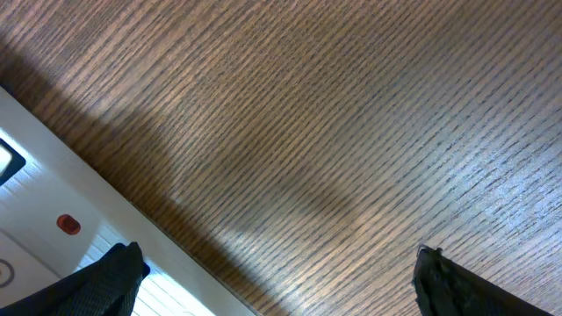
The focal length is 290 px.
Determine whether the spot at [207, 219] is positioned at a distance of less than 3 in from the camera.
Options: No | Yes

No

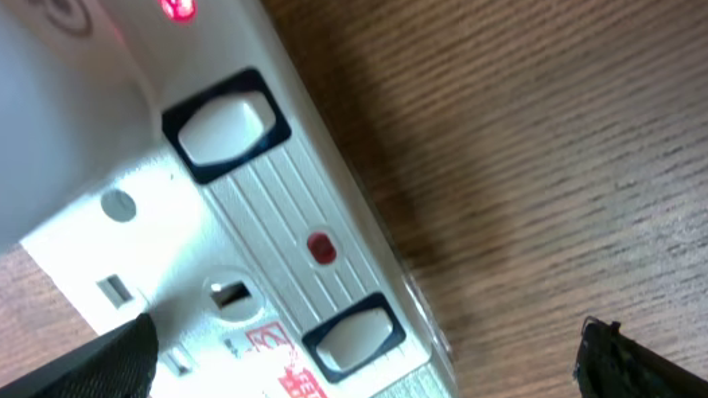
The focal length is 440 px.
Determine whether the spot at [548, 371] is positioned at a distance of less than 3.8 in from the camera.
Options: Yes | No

No

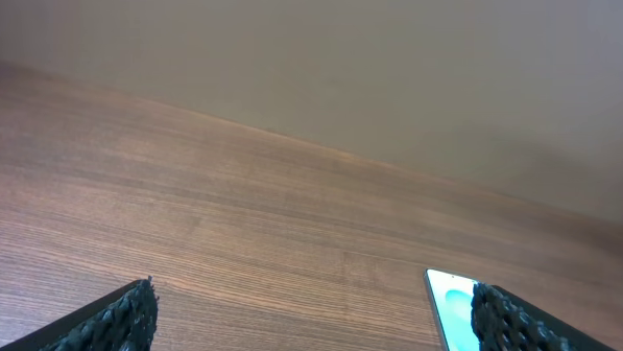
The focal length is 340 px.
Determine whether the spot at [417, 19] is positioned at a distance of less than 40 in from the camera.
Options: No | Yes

Yes

